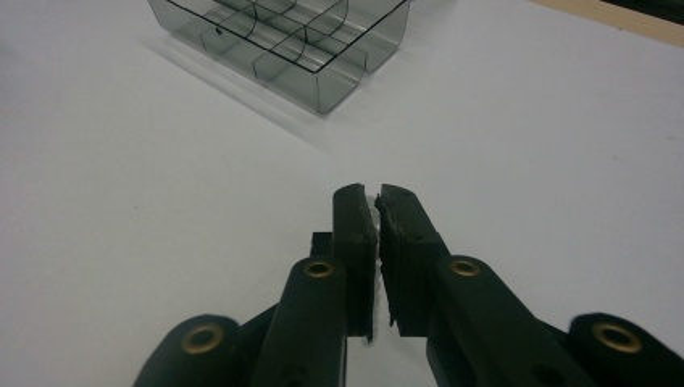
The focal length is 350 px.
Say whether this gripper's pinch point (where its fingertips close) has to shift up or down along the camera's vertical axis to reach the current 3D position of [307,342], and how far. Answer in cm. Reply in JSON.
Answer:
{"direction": "down", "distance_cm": 1.6}

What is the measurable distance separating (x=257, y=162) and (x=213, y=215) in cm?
4.7

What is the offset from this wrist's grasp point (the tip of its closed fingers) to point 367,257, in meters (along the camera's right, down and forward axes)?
(-0.003, 0.008, -0.034)

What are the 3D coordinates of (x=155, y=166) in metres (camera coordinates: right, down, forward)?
(-0.126, -0.018, 0.236)

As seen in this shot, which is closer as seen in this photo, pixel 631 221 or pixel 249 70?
pixel 631 221

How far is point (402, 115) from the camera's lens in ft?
0.868

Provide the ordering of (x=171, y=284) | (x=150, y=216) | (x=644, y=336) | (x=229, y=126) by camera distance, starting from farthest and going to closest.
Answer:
1. (x=229, y=126)
2. (x=150, y=216)
3. (x=171, y=284)
4. (x=644, y=336)

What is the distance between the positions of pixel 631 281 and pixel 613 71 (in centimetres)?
19.4

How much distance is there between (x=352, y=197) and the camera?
9.9 centimetres

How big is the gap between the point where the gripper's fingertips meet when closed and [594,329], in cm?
6.6

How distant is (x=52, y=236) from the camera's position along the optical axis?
8.14 inches

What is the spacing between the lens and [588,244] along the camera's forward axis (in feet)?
0.678

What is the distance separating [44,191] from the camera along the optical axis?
0.225 meters

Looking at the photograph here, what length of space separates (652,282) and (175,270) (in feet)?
0.876

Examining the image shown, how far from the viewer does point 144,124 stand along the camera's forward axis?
257 millimetres

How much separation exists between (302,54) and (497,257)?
0.220m

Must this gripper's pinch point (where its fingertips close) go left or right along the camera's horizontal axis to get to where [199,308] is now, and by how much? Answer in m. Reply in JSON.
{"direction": "left", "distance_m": 0.084}

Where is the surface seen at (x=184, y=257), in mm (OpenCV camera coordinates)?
(-90, 37, 200)

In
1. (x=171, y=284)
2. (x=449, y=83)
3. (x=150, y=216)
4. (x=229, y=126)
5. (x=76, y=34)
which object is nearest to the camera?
(x=171, y=284)

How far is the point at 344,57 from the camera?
0.787 feet

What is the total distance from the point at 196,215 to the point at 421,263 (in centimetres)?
17.6

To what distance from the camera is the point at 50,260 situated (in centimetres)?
19.8

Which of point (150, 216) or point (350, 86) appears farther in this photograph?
point (350, 86)

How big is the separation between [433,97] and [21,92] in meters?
0.325

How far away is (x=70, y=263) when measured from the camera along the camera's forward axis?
19.7 centimetres

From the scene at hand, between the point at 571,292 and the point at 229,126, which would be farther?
the point at 229,126

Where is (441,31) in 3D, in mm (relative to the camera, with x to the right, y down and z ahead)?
(93, -151, 326)
